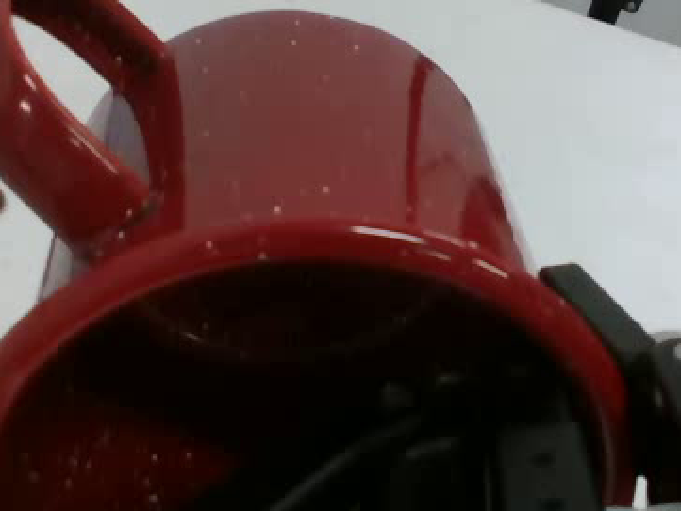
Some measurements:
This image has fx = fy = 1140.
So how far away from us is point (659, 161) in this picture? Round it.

56 centimetres

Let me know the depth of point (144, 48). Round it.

19 centimetres

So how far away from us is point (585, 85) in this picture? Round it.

58 centimetres

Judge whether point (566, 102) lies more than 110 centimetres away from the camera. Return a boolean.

False

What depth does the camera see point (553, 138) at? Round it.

56 centimetres

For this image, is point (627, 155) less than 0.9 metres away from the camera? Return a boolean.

True

